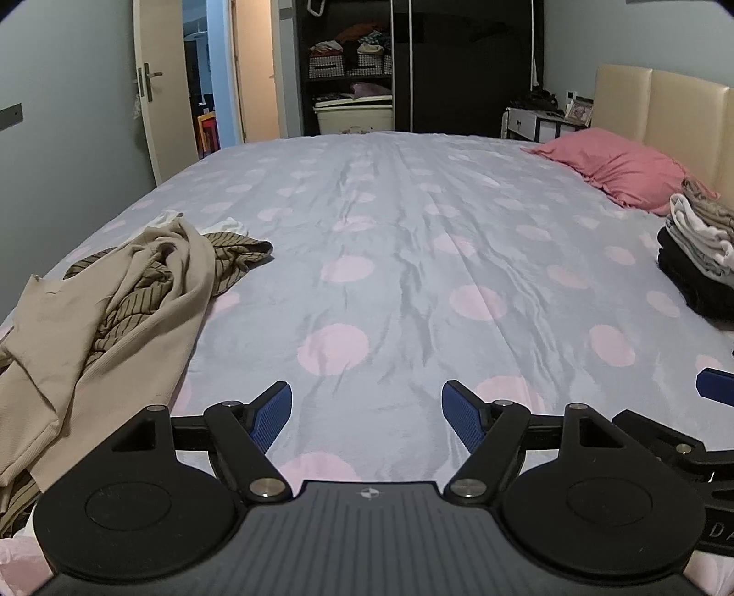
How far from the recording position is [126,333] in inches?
11.61

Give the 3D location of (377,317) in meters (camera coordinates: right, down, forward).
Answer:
(0.010, 0.012, 0.379)

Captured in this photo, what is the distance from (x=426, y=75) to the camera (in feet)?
6.366

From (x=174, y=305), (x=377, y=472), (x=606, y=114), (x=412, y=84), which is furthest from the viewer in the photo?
(x=412, y=84)

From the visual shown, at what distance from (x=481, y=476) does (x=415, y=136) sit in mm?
1481

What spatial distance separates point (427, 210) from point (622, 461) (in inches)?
24.53

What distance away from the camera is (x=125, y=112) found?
133.4cm

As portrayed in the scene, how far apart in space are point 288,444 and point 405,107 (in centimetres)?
238.4

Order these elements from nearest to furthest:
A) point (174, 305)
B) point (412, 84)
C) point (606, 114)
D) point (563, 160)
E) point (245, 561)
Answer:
point (245, 561), point (174, 305), point (563, 160), point (606, 114), point (412, 84)

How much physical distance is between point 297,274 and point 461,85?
223.3 cm

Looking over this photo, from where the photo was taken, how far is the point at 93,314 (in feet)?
0.941

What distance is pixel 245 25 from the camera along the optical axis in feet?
7.991

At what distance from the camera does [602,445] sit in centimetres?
6.8

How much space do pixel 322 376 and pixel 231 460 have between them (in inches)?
9.71

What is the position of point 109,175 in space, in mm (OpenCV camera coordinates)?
(-1388, -703, 1364)

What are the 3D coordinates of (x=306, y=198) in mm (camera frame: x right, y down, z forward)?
(-131, -229, 699)

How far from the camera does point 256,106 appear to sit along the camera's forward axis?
299.9 cm

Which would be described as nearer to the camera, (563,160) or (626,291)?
(626,291)

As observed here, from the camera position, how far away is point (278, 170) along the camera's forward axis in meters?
0.923

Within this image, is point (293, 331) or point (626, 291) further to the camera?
point (626, 291)

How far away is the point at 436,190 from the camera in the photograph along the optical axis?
28.91 inches

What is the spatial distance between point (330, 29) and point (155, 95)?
145.7 centimetres

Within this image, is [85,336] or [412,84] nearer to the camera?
[85,336]
